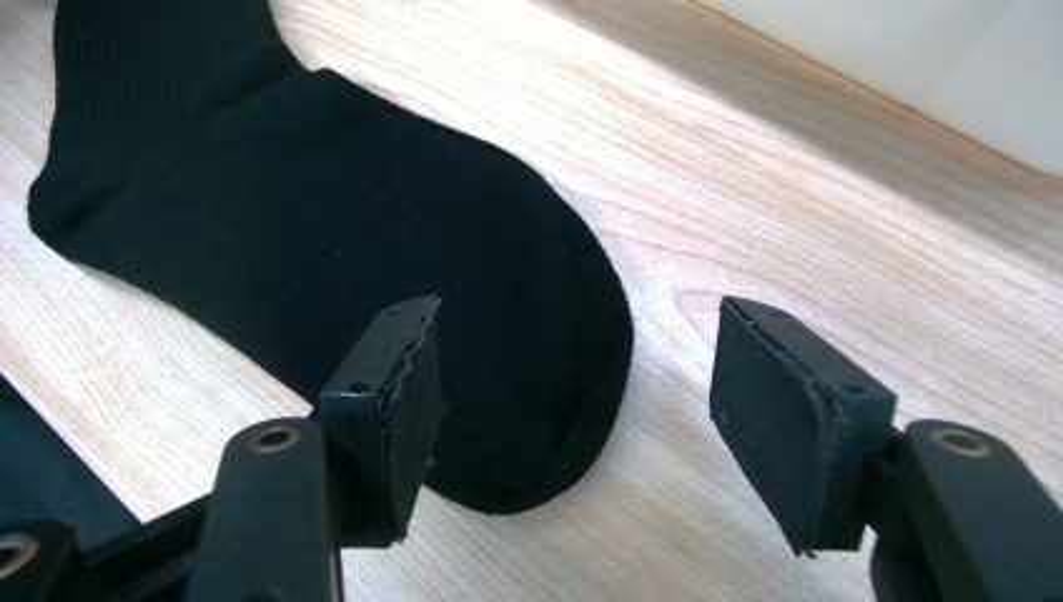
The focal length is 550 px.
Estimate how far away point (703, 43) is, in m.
0.162
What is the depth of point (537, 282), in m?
0.147
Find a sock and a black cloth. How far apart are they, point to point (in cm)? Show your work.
Sock: at (244, 186), depth ~ 16.7 cm
Black cloth: at (53, 490), depth ~ 15.5 cm
Offset in the image plane ~ 10.2 cm
Depth offset = 16.7 - 15.5 = 1.2 cm
Distance = sqrt(offset in the image plane**2 + depth offset**2) = sqrt(10.2**2 + 1.2**2) = 10.3 cm
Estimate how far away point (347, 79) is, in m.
0.173
